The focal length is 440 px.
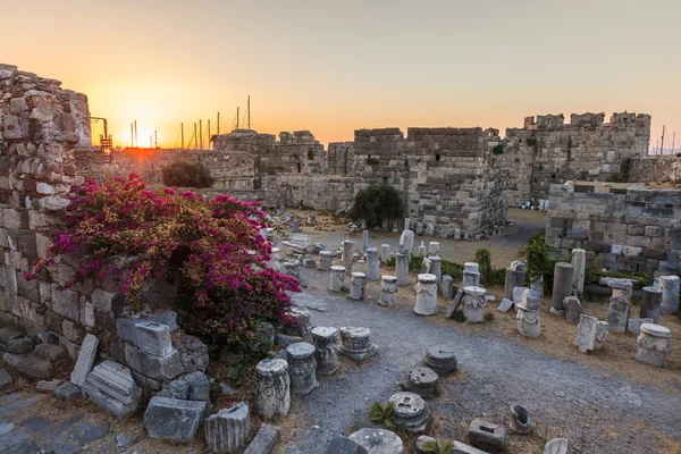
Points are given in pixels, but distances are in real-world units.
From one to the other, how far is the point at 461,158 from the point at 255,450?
1287 cm

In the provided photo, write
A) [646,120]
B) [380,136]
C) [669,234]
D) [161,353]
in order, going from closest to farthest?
[161,353] → [669,234] → [380,136] → [646,120]

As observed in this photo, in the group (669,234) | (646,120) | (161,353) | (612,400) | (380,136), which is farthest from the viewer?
(646,120)

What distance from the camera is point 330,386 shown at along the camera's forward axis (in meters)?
5.52

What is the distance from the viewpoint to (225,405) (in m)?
4.70

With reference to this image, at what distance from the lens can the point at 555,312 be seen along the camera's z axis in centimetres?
833

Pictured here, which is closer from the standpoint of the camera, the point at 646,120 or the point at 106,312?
the point at 106,312

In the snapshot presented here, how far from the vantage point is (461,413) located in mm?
5078

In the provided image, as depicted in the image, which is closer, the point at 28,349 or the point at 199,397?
the point at 199,397

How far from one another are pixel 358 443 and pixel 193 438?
63.8 inches

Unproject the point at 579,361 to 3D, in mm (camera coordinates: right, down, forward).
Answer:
(3471, 1954, 6434)

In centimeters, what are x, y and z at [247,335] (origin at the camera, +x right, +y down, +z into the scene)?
(-109, 128, 522)

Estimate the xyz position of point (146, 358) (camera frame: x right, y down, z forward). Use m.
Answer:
(-2.04, 1.38, 4.68)

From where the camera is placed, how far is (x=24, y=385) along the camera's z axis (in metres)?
5.41

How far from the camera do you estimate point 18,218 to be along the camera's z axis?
239 inches

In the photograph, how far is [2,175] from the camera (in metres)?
6.28

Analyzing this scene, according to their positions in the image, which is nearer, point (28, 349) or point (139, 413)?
point (139, 413)

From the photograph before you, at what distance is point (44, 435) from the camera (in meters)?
4.49

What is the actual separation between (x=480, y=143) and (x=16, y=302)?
1325cm

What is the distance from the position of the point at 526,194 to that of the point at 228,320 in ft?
70.2

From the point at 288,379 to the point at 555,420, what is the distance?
301cm

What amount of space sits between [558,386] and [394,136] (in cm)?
1193

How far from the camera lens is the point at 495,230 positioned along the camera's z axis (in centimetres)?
1633
